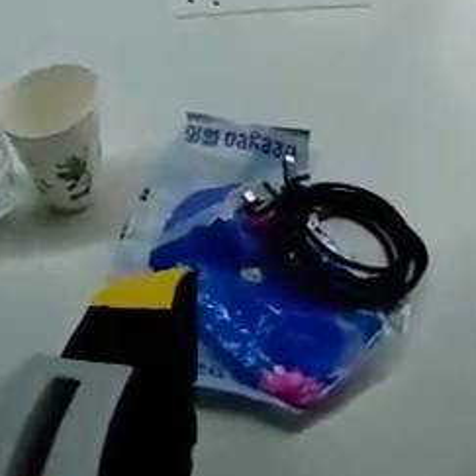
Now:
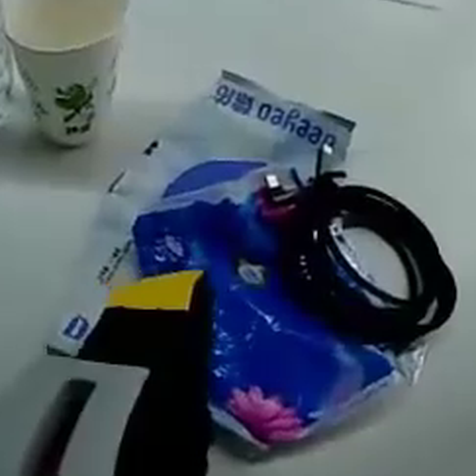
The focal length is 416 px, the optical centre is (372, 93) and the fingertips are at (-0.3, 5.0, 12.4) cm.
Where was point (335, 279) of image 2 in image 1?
[322, 264]
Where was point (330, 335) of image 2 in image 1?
[327, 310]
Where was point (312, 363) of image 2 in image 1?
[318, 336]
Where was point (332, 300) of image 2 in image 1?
[323, 281]
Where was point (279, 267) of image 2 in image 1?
[273, 264]
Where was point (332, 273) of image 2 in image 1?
[318, 259]
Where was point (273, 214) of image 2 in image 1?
[257, 223]
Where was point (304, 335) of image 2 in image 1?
[306, 314]
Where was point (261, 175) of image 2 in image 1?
[239, 193]
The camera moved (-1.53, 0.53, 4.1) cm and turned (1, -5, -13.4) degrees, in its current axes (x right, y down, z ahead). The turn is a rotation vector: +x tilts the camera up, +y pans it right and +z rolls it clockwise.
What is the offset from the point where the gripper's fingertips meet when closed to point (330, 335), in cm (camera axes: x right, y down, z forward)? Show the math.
Match in image 1: (327, 310)
Lens distortion: too large to triangulate
Depth ≈ 16.9 cm
Right of the camera ≈ -2.0 cm
Down from the camera ≈ 11.3 cm
Offset = (right, down, depth) - fingertips = (-2.0, 11.3, 16.9) - (-0.3, 5.0, 12.4) = (-1.7, 6.3, 4.5) cm
If I closed now, would that point be between the fingertips? no
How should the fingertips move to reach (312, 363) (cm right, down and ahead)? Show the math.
Match in image 1: (318, 336)
Lens distortion: too large to triangulate
Depth ≈ 15.7 cm
Right of the camera ≈ -2.7 cm
Down from the camera ≈ 12.1 cm
Offset = (right, down, depth) - fingertips = (-2.7, 12.1, 15.7) - (-0.3, 5.0, 12.4) = (-2.4, 7.1, 3.3) cm
If I closed now, would that point be between the fingertips? no
